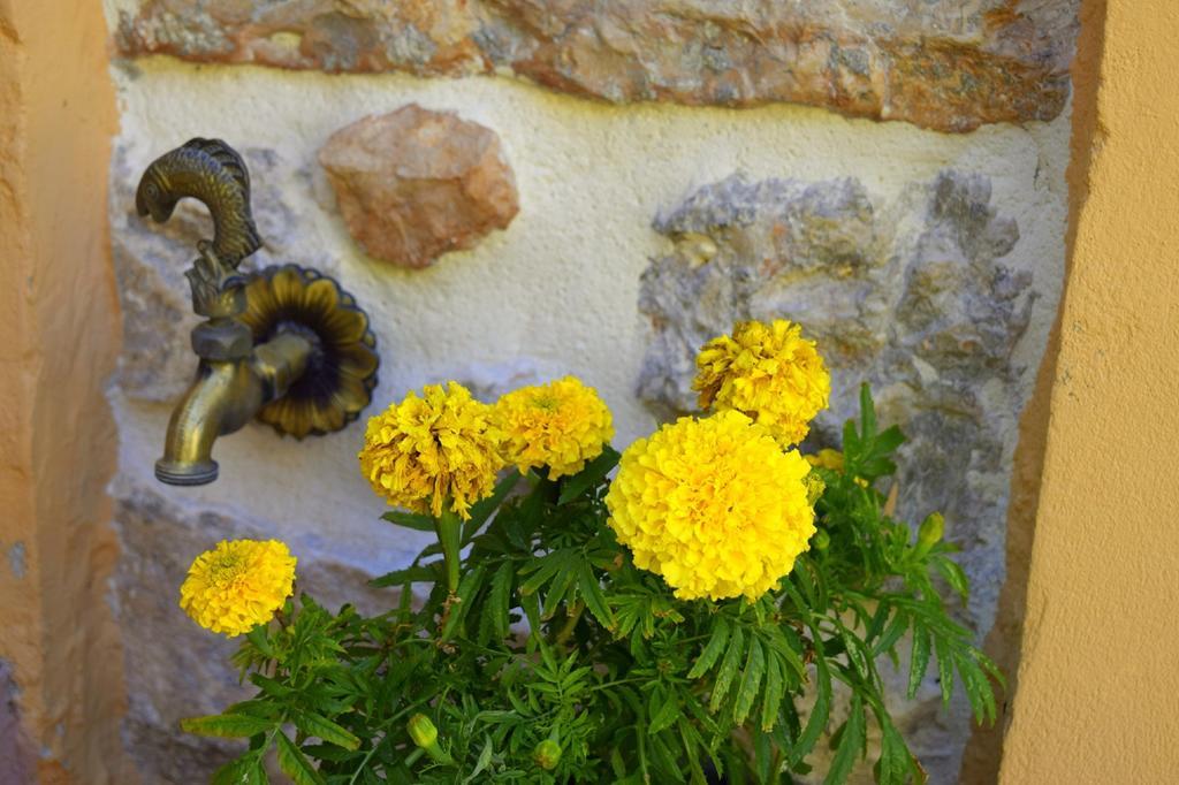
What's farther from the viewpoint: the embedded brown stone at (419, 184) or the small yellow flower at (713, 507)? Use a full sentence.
Seen from the camera, of the embedded brown stone at (419, 184) and the small yellow flower at (713, 507) the further one is the embedded brown stone.
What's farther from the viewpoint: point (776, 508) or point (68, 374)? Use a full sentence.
Seen from the camera, of point (776, 508) and point (68, 374) the further one is point (68, 374).
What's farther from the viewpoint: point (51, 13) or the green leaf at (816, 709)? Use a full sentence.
Seen from the camera, of point (51, 13) and the green leaf at (816, 709) the further one is point (51, 13).
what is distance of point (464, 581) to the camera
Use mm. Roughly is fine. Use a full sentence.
In camera coordinates, point (464, 581) has a depth of 711 millimetres.
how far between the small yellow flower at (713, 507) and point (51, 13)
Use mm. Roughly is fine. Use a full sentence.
Going straight from the small yellow flower at (713, 507) to point (51, 13) covers 423 millimetres.
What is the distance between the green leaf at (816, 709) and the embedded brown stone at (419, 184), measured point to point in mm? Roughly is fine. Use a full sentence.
distance from the green leaf at (816, 709) to the embedded brown stone at (419, 184) is roughly 311 millimetres
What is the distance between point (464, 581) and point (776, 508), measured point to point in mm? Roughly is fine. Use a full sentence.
Measured point to point, point (464, 581) and point (776, 508) are 146 millimetres apart.
